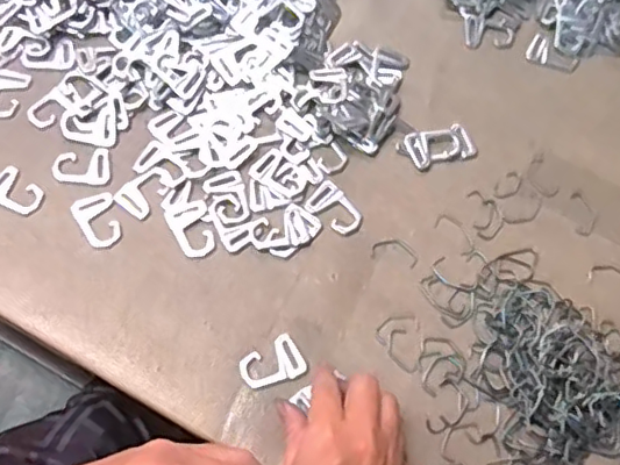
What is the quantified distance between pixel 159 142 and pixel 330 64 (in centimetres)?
15.4

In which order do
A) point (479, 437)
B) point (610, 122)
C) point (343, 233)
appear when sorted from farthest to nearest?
point (610, 122)
point (343, 233)
point (479, 437)

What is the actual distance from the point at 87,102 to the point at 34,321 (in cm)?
17.9

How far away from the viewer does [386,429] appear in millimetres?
405

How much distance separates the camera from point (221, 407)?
45.3cm

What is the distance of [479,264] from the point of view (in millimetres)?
506

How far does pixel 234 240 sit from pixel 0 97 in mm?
226

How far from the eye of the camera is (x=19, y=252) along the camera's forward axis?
488mm

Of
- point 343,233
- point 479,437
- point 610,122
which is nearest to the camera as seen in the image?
point 479,437

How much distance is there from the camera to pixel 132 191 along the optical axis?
510mm

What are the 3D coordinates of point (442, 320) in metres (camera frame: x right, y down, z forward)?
(0.094, 0.062, 0.486)

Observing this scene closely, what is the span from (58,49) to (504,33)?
0.38 m

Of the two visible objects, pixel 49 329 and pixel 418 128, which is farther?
pixel 418 128

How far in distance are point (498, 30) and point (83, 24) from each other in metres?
0.35

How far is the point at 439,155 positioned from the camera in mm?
539

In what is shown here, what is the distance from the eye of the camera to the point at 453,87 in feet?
1.86

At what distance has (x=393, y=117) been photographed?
54.7 centimetres

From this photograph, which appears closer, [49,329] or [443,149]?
[49,329]

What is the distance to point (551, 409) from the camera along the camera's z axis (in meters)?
0.46

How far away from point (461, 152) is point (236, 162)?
17.6cm

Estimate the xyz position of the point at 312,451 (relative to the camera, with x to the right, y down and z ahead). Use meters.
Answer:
(0.001, 0.124, 0.386)

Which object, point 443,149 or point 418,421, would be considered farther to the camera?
point 443,149

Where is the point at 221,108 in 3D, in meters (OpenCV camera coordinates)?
(-0.071, -0.099, 0.543)
